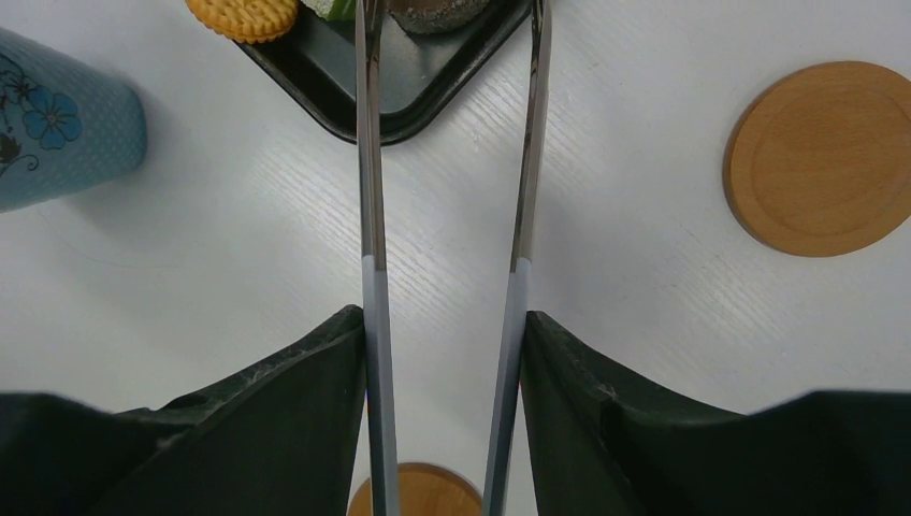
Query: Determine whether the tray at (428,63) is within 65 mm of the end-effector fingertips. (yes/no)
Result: no
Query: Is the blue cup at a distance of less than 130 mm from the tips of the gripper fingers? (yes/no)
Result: no
